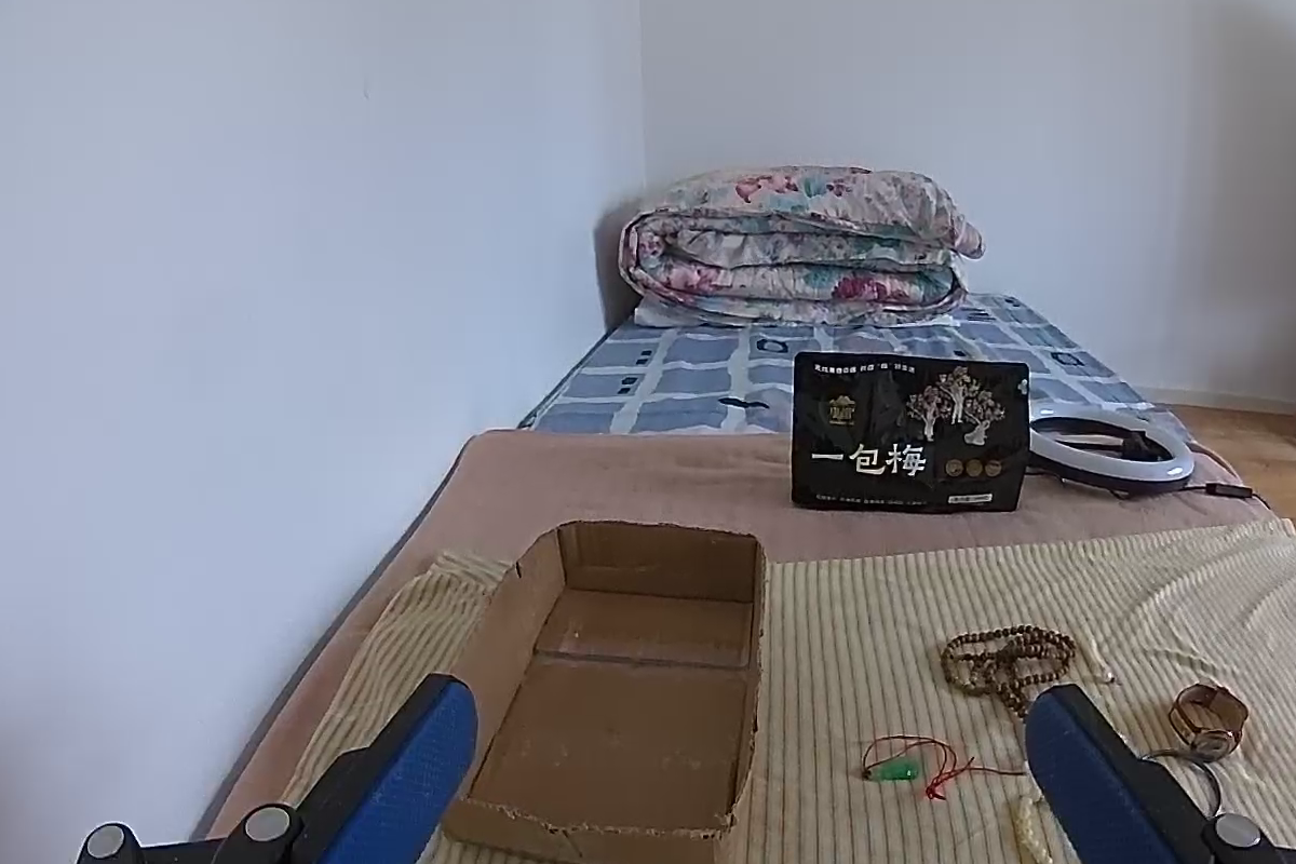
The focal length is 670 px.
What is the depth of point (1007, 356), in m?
1.187
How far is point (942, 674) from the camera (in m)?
0.440
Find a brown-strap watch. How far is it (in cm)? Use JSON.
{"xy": [1212, 721], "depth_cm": 36.9}
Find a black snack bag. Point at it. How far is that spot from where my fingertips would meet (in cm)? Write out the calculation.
Where the fingertips would meet: pixel (742, 669), depth ≈ 13.1 cm
Black snack bag: pixel (910, 445), depth ≈ 62.6 cm
Ahead = object depth - fingertip depth = 62.6 - 13.1 = 49.5 cm
Right of the fingertips ≈ 16.0 cm
Down from the fingertips ≈ -8.3 cm
Straight-line distance = √(ahead² + right² + down²) = √(49.5² + 16.0² + (-8.3)²) = 52.7 cm
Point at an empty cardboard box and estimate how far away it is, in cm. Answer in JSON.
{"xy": [622, 677], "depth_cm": 43.6}
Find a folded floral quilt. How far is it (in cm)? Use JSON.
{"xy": [802, 246], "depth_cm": 128.0}
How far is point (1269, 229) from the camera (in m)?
1.523
